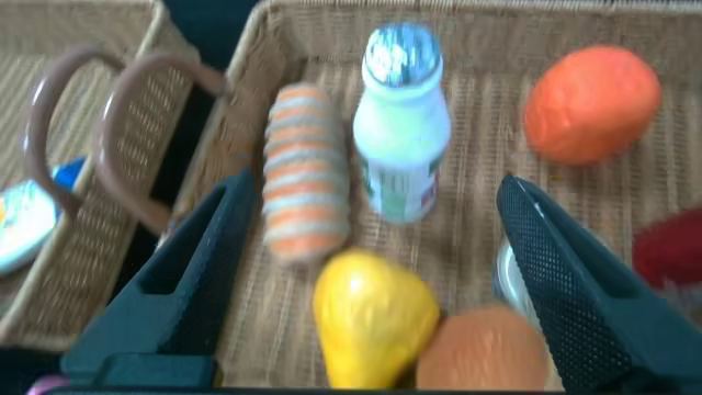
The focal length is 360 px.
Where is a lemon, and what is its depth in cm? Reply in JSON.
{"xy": [376, 306], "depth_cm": 18.3}
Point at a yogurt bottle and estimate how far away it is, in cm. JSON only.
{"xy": [403, 119], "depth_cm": 15.7}
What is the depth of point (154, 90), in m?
0.31
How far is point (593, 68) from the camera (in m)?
0.21
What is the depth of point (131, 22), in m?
0.34
